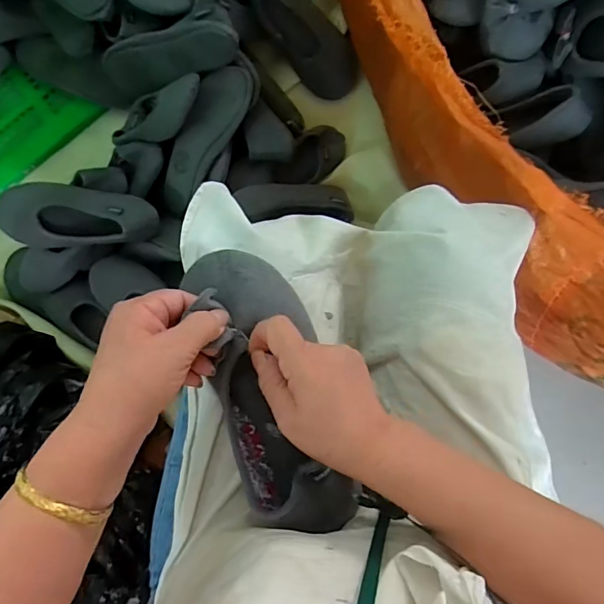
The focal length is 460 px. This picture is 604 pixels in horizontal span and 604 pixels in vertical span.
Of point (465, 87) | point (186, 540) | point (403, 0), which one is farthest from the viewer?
point (403, 0)

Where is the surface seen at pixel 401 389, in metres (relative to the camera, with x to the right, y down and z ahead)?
(0.089, 0.079, 0.417)

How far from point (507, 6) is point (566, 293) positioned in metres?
0.398

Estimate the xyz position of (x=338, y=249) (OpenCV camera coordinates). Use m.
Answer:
(0.036, -0.053, 0.463)

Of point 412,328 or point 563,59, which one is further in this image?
point 563,59

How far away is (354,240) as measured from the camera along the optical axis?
49.3cm

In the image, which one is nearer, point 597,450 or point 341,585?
point 341,585

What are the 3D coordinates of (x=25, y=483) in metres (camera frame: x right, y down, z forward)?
(-0.162, 0.107, 0.271)

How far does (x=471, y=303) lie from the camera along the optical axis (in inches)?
15.50

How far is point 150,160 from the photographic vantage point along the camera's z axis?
73.5 centimetres

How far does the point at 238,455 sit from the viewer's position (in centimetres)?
35.5

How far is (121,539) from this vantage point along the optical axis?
556 mm

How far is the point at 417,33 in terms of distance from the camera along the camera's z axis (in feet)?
1.918

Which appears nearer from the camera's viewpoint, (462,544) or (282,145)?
(462,544)

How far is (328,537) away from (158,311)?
198 mm

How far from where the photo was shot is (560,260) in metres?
0.532

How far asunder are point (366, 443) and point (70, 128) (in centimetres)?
83.3

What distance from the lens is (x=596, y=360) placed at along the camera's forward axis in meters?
0.569

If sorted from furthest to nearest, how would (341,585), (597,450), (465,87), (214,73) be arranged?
(597,450) > (214,73) > (465,87) > (341,585)

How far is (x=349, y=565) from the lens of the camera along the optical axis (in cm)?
29.5

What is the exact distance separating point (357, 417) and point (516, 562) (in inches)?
5.38

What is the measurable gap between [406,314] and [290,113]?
52.0 centimetres

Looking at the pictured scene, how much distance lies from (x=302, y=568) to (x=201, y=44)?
659 millimetres
